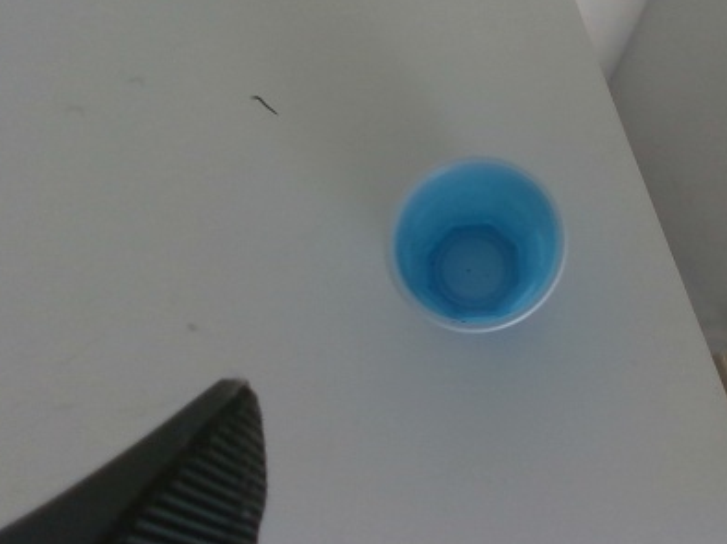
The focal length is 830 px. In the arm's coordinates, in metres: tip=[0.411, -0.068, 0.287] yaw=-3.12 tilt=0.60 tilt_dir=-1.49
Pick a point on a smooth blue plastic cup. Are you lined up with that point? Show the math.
Smooth blue plastic cup: pixel (476, 235)
Spot straight below the gripper: (512, 430)
Gap right in the image ≈ -0.017 m
Gap up in the image ≈ 0.094 m
Image right, in the arm's axes = (cos(yaw), sin(yaw)) = (cos(-3.12), sin(-3.12)) = (-1.000, -0.022)
Image up, in the arm's axes = (-sin(yaw), cos(yaw)) = (0.022, -1.000)
Move = gap right × image right + gap up × image up = -0.017 × (-1.000, -0.022) + 0.094 × (0.022, -1.000) = (0.019, -0.094) m
Target = tip + move = (0.411, -0.068) + (0.019, -0.094) = (0.430, -0.162) m
Distance to move = √(0.019² + (-0.094)²) = 0.096 m
Lined up (within 0.02 m)? 0.096 ≥ 0.02, so no
